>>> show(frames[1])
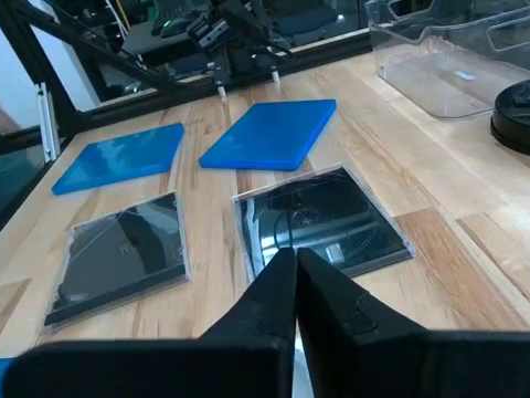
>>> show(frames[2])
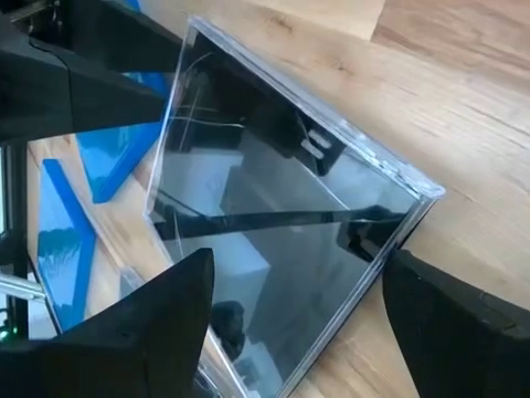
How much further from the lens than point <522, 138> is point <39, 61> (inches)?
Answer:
Approx. 1.1in.
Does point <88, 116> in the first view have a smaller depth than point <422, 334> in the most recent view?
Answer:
No.
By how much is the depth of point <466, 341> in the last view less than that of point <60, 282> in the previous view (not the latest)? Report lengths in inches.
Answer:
10.7in.
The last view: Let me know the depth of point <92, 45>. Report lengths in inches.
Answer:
Approx. 7.9in.
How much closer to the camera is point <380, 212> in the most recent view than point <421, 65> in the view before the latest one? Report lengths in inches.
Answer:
12.2in.
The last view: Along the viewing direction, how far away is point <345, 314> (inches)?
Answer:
Approx. 5.6in.
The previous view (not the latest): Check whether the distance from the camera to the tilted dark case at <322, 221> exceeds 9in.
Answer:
Yes.
